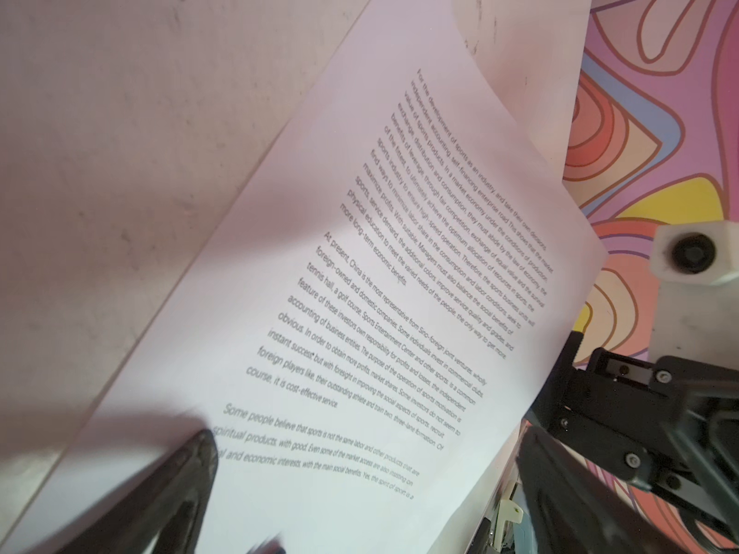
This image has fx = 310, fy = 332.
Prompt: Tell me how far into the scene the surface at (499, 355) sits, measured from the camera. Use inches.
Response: 8.2

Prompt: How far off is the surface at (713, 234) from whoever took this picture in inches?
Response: 7.0

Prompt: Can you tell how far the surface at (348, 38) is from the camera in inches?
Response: 4.2

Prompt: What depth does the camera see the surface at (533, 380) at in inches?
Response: 8.6

